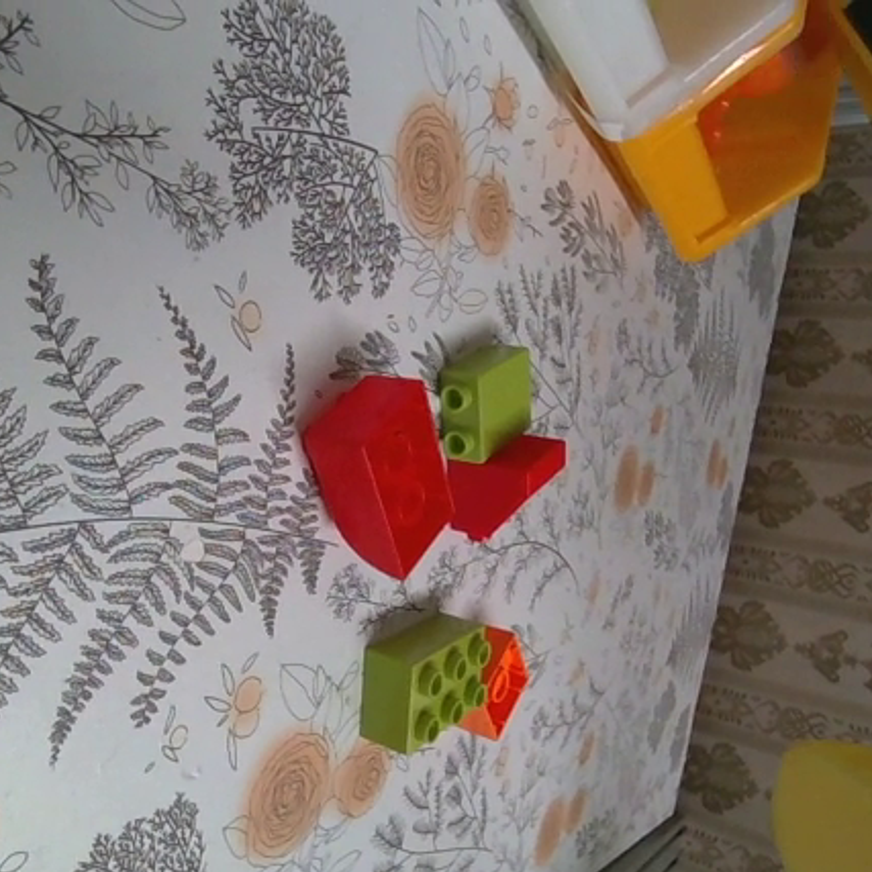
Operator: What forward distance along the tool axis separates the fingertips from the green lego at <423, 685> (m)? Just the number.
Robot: 0.131
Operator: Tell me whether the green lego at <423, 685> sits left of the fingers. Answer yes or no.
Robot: No.
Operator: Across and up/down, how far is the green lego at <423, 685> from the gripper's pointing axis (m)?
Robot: 0.017 right; 0.094 down
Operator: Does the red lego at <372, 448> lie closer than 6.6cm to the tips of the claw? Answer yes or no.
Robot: No.
